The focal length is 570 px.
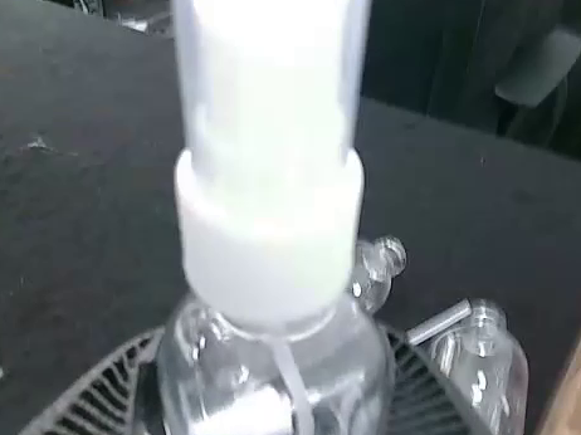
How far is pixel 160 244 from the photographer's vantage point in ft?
1.038

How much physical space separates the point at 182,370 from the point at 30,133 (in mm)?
335

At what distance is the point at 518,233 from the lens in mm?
342

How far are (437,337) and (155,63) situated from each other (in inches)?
12.95

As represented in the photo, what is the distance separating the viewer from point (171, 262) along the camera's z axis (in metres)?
0.307

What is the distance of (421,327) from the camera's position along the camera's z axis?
27.8 cm

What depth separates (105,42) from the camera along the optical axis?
49.6 centimetres

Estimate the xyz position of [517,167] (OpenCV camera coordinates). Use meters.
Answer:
(0.148, -0.032, 0.390)

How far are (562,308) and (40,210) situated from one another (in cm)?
29.3

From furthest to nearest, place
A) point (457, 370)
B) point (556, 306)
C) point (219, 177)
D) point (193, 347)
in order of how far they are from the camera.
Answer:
point (556, 306) > point (457, 370) > point (193, 347) > point (219, 177)

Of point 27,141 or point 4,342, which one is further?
point 27,141

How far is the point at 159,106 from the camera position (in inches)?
16.70

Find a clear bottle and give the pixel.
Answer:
(273,386)

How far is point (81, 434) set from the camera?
91mm

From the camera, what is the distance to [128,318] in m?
0.276

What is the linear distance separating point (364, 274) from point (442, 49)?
49.8 cm

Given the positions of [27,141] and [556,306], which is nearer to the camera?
[556,306]

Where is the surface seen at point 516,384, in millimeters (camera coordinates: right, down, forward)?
(96, 71, 250)
